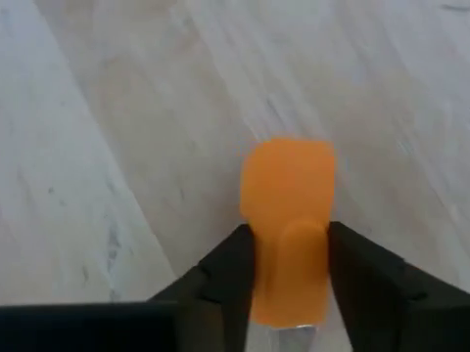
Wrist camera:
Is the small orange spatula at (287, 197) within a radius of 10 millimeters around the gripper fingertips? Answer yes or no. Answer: no
